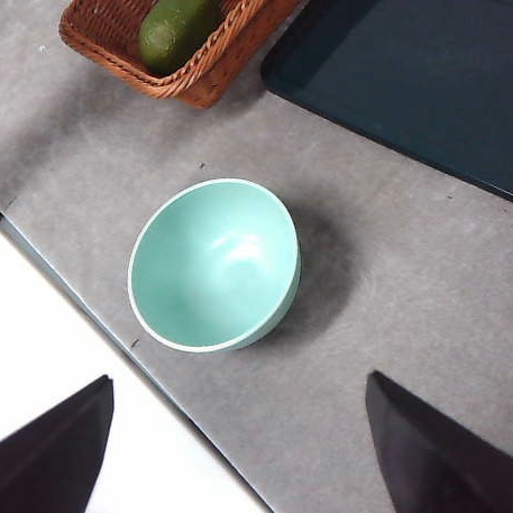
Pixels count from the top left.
1. The bowl at (216, 266) is on the left or the right of the end effector?
left
2. How much lateral travel brings the tool tip in line with the flat dark tray at (443, 91)?
right by 14.5cm
3. what depth is the flat dark tray at (443, 91) at
36.1cm
4. left or right for the avocado at (172, 31)
left
5. The flat dark tray at (443, 91): how far above or below the gripper axis, as the wrist camera sees it?
up by 5.8cm
6. Tell me the along-axis distance from the gripper's tips to the bowl at (216, 266).
25.3cm
7. What advance is still needed to bring the fingertips level with the avocado at (172, 31)?
35.2cm
